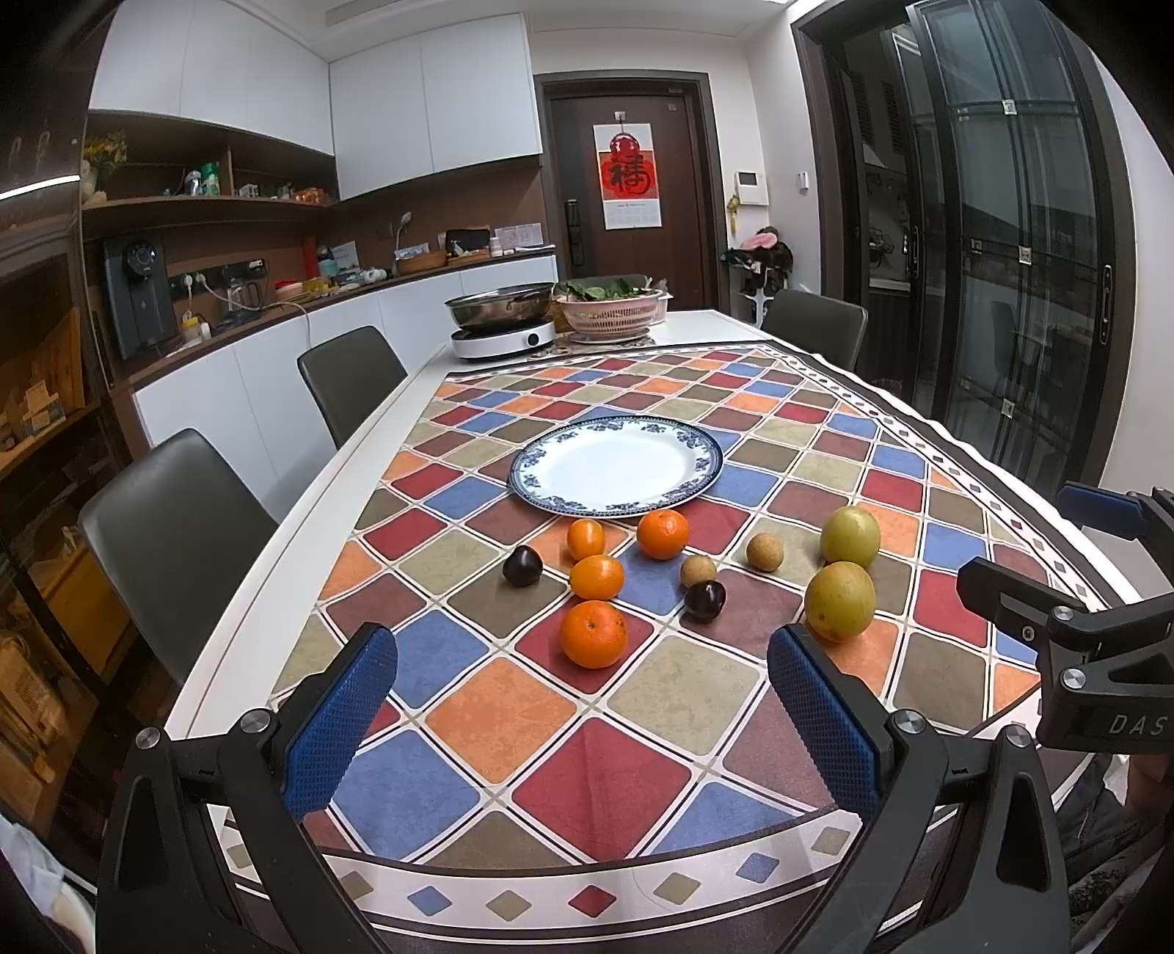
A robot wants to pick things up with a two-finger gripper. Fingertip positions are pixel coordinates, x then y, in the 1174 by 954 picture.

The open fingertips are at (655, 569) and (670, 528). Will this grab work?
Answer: Yes

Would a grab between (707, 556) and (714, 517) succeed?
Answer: No

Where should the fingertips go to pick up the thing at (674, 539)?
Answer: [[614, 564], [700, 526]]

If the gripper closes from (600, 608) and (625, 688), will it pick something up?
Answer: Yes

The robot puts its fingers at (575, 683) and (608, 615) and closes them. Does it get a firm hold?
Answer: Yes

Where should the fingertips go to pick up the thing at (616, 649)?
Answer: [[545, 655], [642, 641]]

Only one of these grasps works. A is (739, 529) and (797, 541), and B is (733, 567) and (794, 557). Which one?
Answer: B

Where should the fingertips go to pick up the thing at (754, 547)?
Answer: [[732, 556], [795, 567]]

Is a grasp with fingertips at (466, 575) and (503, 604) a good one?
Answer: No

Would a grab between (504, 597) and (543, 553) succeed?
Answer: Yes

